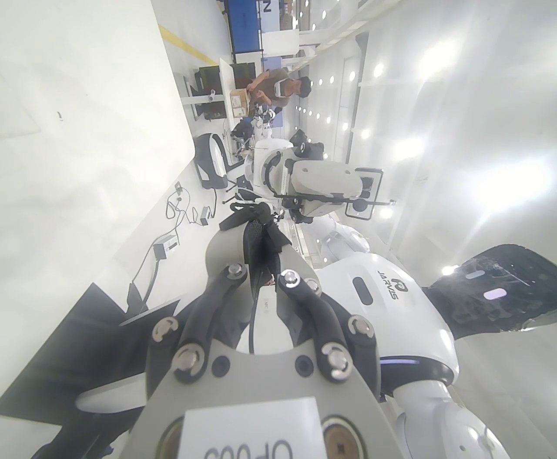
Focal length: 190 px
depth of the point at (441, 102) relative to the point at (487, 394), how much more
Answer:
49.7 centimeters behind.
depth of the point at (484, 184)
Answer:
Around 286.0 centimeters.
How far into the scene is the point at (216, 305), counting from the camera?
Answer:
Roughly 7.8 centimeters from the viewpoint.
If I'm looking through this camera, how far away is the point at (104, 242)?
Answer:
Looks like 33.8 centimeters.
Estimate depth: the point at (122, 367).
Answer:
That's 64.2 centimeters.
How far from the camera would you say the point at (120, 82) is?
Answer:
41.1 centimeters, roughly.
